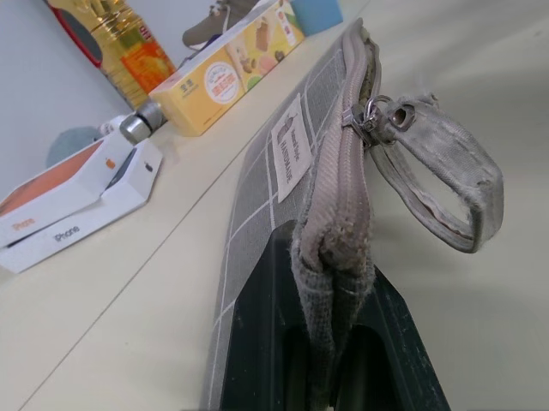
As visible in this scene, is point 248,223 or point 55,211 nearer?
point 248,223

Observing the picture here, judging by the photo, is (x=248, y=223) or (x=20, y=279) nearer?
(x=248, y=223)

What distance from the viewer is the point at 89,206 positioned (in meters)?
0.32

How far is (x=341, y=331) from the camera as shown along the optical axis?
63 mm

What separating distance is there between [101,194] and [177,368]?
22.1cm

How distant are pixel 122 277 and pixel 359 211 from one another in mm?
233

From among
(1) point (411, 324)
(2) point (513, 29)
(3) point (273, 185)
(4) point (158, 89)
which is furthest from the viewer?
(4) point (158, 89)

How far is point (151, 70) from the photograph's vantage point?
1.731 feet

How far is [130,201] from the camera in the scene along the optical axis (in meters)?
0.33

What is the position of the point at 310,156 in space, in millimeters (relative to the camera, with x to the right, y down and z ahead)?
(13, -19, 128)

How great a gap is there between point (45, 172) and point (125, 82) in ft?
0.68

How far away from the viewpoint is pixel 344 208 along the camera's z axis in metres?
0.06

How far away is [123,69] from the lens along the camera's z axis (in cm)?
51.7

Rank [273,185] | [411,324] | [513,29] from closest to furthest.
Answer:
[411,324], [273,185], [513,29]

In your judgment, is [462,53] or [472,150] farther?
[462,53]

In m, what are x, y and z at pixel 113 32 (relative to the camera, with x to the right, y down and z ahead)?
(-0.238, -0.259, 0.496)

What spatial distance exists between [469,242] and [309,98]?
0.09 metres

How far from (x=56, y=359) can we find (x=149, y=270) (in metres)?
0.08

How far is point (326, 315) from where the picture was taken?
0.199 ft

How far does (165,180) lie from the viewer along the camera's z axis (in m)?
0.35

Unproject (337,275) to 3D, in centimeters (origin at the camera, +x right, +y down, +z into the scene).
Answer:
(1.1, 1.2, 6.0)

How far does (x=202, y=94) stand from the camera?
0.39 m

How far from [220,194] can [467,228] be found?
205 mm
